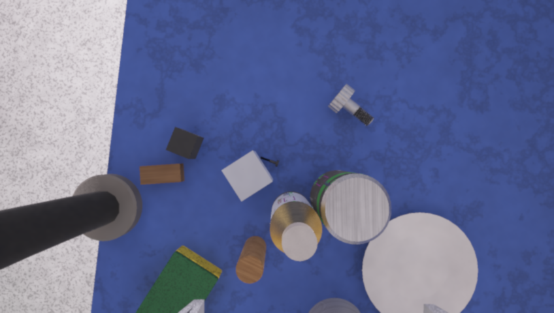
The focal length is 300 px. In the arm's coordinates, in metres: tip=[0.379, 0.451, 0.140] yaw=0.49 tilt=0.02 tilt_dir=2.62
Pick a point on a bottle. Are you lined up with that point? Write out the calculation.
Bottle: pixel (296, 231)
Going straight down, the gripper lands at: (298, 248)
Error right in the image ≈ -0.002 m
Error up in the image ≈ 0.013 m
Image right, in the arm's axes = (cos(yaw), sin(yaw)) = (cos(0.49), sin(0.49)) = (0.882, 0.471)
Image up, in the arm's axes = (-sin(yaw), cos(yaw)) = (-0.471, 0.882)
Move = error right × image right + error up × image up = -0.002 × (0.882, 0.471) + 0.013 × (-0.471, 0.882) = (-0.008, 0.011) m
Goal = tip + move = (0.379, 0.451) + (-0.008, 0.011) = (0.371, 0.462) m
Length of the move = √((-0.008)² + 0.011²) = 0.014 m
Lined up (within 0.02 m)? 0.014 < 0.02, so yes
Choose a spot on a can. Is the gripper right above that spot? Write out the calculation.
Can: pixel (351, 205)
Going straight down, the gripper lands at: (298, 248)
Error right in the image ≈ 0.058 m
Error up in the image ≈ 0.028 m
Image right, in the arm's axes = (cos(yaw), sin(yaw)) = (cos(0.49), sin(0.49)) = (0.882, 0.471)
Image up, in the arm's axes = (-sin(yaw), cos(yaw)) = (-0.471, 0.882)
Move = error right × image right + error up × image up = 0.058 × (0.882, 0.471) + 0.028 × (-0.471, 0.882) = (0.038, 0.052) m
Goal = tip + move = (0.379, 0.451) + (0.038, 0.052) = (0.417, 0.503) m
Length of the move = √(0.038² + 0.052²) = 0.064 m
Lined up (within 0.02 m)? 0.064 ≥ 0.02, so no
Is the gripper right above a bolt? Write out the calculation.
Bolt: pixel (271, 161)
Going straight down, the gripper lands at: (298, 248)
Error right in the image ≈ -0.028 m
Error up in the image ≈ 0.071 m
Image right, in the arm's axes = (cos(yaw), sin(yaw)) = (cos(0.49), sin(0.49)) = (0.882, 0.471)
Image up, in the arm's axes = (-sin(yaw), cos(yaw)) = (-0.471, 0.882)
Move = error right × image right + error up × image up = -0.028 × (0.882, 0.471) + 0.071 × (-0.471, 0.882) = (-0.058, 0.049) m
Goal = tip + move = (0.379, 0.451) + (-0.058, 0.049) = (0.321, 0.500) m
Length of the move = √((-0.058)² + 0.049²) = 0.076 m
Lined up (within 0.02 m)? 0.076 ≥ 0.02, so no
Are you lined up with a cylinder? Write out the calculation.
Cylinder: pixel (251, 260)
Going straight down, the gripper lands at: (298, 248)
Error right in the image ≈ -0.045 m
Error up in the image ≈ -0.038 m
Image right, in the arm's axes = (cos(yaw), sin(yaw)) = (cos(0.49), sin(0.49)) = (0.882, 0.471)
Image up, in the arm's axes = (-sin(yaw), cos(yaw)) = (-0.471, 0.882)
Move = error right × image right + error up × image up = -0.045 × (0.882, 0.471) + (-0.038) × (-0.471, 0.882) = (-0.022, -0.055) m
Goal = tip + move = (0.379, 0.451) + (-0.022, -0.055) = (0.357, 0.396) m
Length of the move = √((-0.022)² + (-0.055)²) = 0.059 m
Lined up (within 0.02 m)? 0.059 ≥ 0.02, so no
